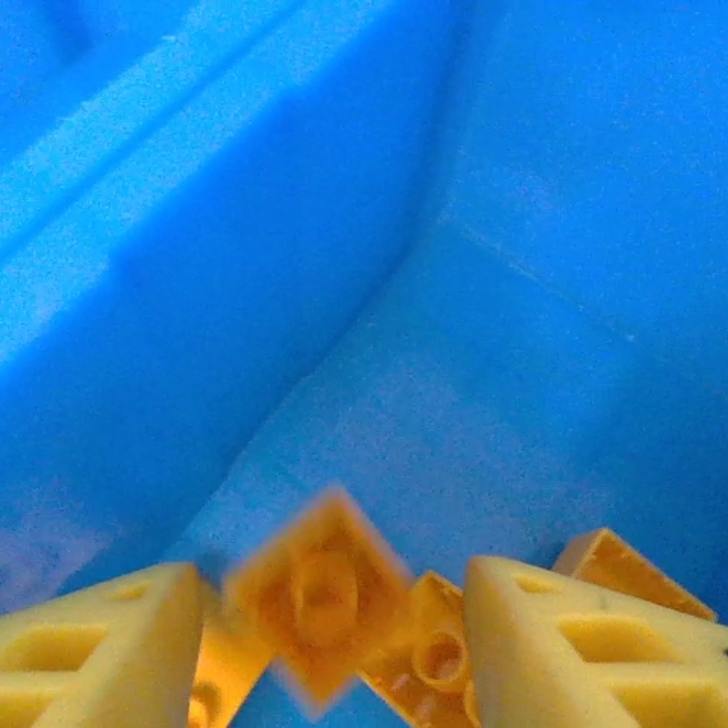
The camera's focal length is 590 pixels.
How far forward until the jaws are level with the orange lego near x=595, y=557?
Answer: Around 4.1 centimeters forward.
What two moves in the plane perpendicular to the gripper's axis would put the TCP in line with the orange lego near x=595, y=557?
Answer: You'd move 6.5 centimeters right and 3.3 centimeters down.
